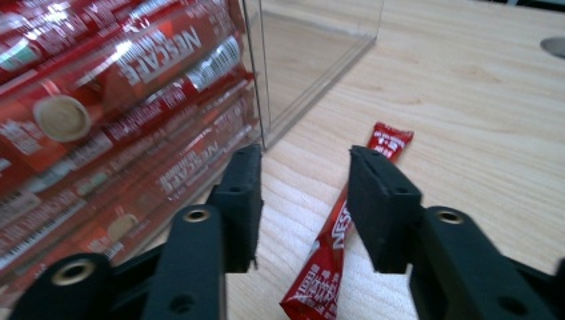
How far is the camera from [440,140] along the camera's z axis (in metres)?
0.199

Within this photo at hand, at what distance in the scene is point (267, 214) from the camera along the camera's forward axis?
166mm

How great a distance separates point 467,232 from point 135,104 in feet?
0.386

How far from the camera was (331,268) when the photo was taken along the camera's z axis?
0.442 ft

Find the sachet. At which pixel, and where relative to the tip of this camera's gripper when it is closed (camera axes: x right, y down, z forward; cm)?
(343, 223), offset (2.4, 2.7, 4.1)

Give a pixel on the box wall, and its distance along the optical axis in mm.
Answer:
(313, 60), 275 mm

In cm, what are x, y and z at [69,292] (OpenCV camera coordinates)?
(-3.7, 2.3, 5.0)

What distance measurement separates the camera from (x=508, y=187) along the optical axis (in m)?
0.171

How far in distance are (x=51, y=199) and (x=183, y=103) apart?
6.2cm

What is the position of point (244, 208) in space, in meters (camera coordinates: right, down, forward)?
(-0.010, 0.013, 0.075)

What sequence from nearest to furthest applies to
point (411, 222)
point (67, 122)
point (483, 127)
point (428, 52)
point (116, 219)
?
point (411, 222) < point (67, 122) < point (116, 219) < point (483, 127) < point (428, 52)

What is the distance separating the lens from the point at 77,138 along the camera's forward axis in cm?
10.1

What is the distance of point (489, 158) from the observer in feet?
0.612

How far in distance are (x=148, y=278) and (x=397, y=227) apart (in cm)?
6.1

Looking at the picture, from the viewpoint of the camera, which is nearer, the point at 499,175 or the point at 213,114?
the point at 213,114

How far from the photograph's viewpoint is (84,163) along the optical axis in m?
0.107

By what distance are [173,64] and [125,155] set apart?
1.69 inches

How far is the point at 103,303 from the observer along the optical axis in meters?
0.054

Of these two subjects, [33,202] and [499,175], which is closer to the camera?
[33,202]
